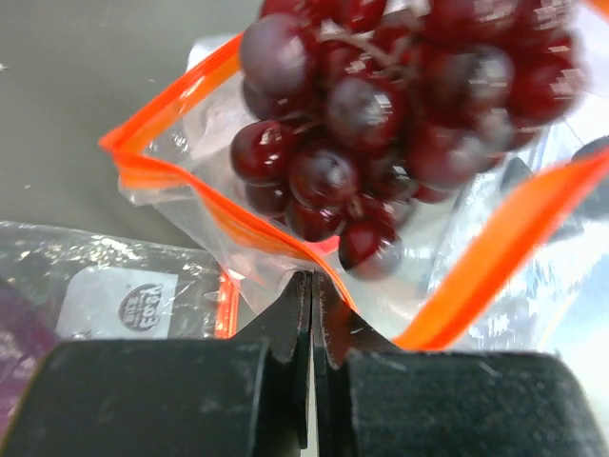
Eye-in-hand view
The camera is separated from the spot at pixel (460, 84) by 9.1cm.
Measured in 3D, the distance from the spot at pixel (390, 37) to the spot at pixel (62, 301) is 18.8cm.
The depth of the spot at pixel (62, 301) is 18.2cm.
